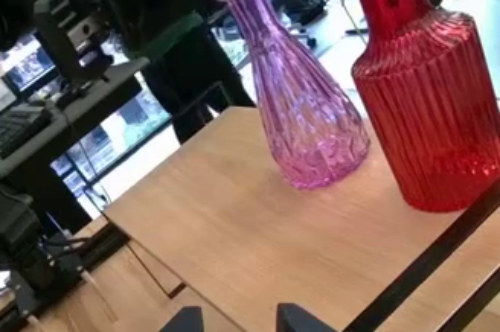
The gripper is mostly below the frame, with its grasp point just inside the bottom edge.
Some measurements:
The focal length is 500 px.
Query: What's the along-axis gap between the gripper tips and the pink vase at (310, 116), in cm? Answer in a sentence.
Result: In the pointing direction, the distance still to close between the jaws and the pink vase at (310, 116) is 24.9 cm.
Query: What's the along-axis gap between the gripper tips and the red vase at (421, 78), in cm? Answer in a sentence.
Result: In the pointing direction, the distance still to close between the jaws and the red vase at (421, 78) is 14.4 cm.
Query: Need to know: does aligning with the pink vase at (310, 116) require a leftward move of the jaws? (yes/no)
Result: No.
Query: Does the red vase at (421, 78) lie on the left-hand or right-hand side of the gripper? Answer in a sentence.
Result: Measured against the claw, the red vase at (421, 78) lies right.
